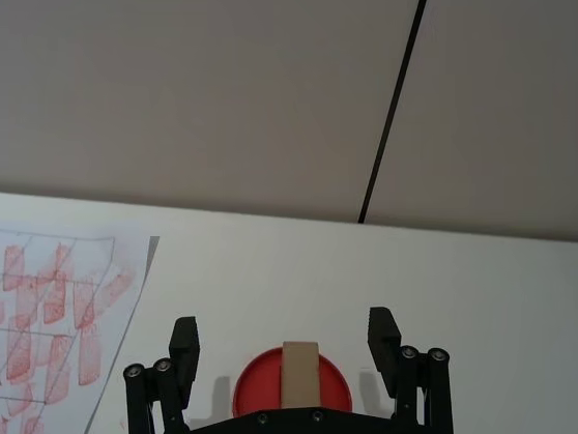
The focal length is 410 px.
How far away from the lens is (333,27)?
9.20 inches

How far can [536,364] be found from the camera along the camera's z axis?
0.875ft

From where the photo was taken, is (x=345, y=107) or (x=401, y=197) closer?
(x=345, y=107)

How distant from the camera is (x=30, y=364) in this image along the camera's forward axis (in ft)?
0.768

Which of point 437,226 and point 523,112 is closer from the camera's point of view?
point 523,112

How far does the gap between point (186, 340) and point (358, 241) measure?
0.621 ft

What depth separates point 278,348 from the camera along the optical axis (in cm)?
24.5

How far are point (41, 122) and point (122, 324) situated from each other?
163 mm

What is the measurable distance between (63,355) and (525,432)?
27.5 cm

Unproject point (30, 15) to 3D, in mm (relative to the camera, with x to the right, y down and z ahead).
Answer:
(-155, -122, 237)

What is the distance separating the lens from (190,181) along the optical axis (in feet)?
1.073

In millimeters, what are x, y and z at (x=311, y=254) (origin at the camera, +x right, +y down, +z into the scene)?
(16, 28, 308)

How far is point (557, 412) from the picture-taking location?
9.70 inches

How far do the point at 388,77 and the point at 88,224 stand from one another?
242 millimetres

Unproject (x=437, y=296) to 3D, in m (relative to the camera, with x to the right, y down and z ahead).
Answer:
(0.105, 0.057, 0.293)

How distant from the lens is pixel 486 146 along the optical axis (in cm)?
28.6

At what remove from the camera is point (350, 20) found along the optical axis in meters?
0.230

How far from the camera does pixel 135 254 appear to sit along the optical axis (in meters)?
0.294

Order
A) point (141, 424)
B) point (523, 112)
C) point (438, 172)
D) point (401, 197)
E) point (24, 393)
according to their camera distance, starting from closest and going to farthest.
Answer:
point (141, 424)
point (24, 393)
point (523, 112)
point (438, 172)
point (401, 197)

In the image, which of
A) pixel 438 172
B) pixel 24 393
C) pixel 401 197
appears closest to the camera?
pixel 24 393

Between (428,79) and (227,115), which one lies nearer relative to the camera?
(428,79)

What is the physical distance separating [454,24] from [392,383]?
19.3cm

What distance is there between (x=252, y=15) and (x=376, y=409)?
239 millimetres
